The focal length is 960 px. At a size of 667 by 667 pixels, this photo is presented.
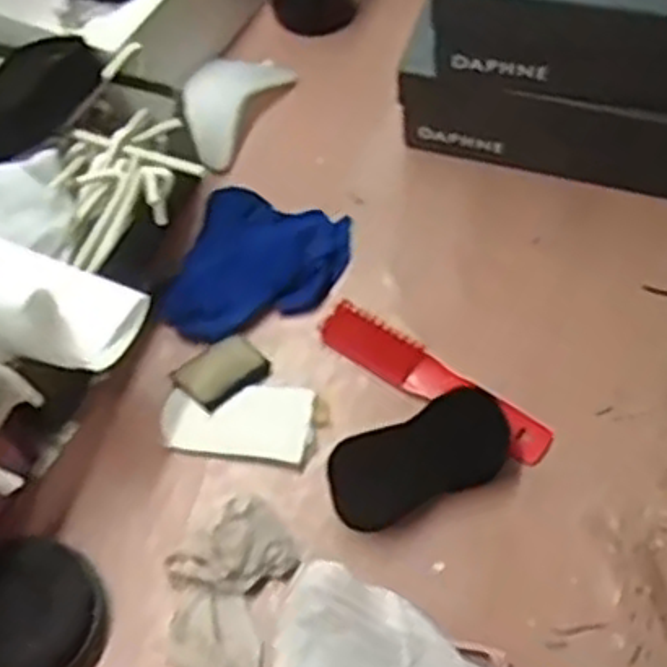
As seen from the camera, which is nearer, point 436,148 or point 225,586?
point 225,586

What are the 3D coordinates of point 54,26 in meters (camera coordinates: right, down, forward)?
(-0.210, -0.237, 0.767)

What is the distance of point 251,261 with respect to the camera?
2.403 feet

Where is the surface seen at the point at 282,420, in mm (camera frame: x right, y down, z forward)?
(-33, 61, 700)

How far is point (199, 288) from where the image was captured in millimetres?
737

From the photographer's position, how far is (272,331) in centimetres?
74.7

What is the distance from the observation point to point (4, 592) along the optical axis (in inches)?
24.35

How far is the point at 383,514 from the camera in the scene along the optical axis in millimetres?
664

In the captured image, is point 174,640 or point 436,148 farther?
point 436,148

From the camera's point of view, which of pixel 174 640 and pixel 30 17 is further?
pixel 30 17

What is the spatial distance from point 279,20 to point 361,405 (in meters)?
0.40

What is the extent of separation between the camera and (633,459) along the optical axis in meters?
0.67

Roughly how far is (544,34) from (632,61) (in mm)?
68

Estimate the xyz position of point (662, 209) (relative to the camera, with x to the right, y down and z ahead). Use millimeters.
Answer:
(278, -105, 773)

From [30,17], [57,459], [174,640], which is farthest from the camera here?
[30,17]

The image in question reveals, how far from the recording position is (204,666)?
62.6 centimetres

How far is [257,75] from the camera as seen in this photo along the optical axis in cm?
86.7

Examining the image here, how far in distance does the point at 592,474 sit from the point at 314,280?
0.844ft

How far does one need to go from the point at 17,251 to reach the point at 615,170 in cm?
45.9

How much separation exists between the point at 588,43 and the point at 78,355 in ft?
1.33

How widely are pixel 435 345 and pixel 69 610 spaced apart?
300 millimetres

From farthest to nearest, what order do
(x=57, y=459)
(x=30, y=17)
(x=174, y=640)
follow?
(x=30, y=17) > (x=57, y=459) > (x=174, y=640)

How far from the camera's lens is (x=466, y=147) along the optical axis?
0.81 metres
